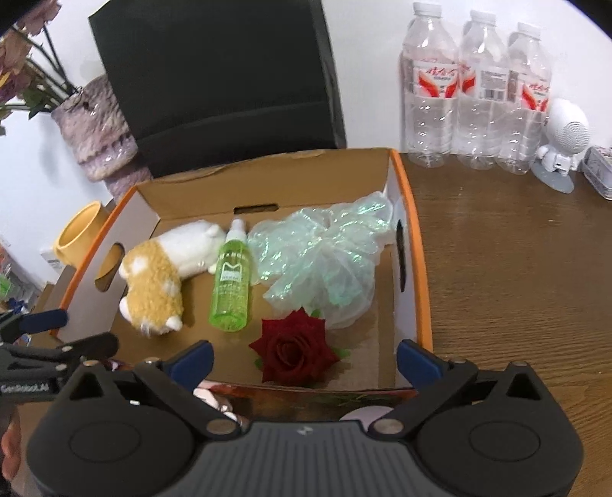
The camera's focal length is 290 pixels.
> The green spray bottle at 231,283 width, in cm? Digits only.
3.4
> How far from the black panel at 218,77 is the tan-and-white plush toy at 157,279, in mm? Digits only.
204
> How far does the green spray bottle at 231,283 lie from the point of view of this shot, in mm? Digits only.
235
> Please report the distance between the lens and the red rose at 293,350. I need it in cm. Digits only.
19.3
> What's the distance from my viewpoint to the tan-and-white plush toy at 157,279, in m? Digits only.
0.234
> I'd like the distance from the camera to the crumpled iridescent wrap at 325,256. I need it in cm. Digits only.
21.7
